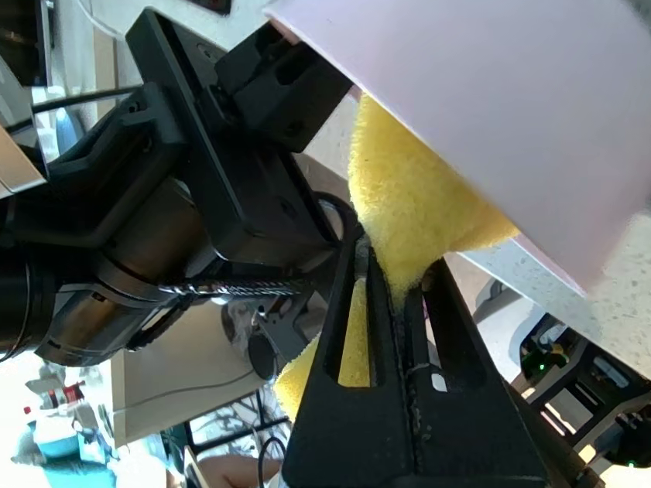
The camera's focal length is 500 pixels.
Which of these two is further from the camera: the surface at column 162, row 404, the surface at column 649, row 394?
surface at column 162, row 404
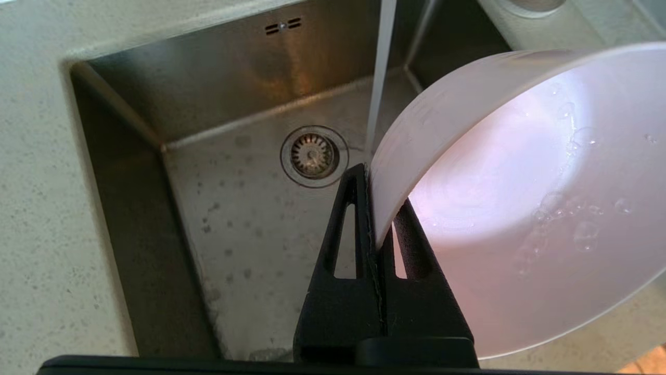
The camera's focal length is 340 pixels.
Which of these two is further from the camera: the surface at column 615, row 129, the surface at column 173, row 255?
surface at column 173, row 255
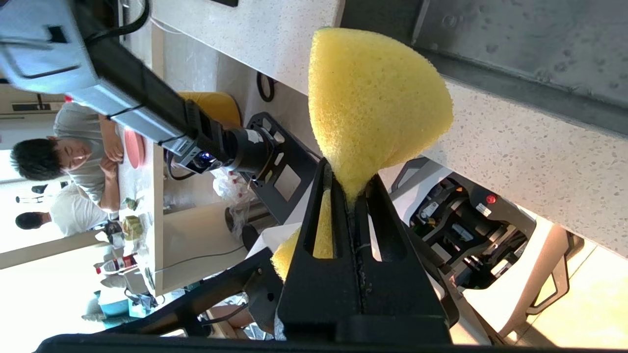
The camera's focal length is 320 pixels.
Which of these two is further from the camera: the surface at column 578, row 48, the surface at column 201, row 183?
surface at column 201, row 183
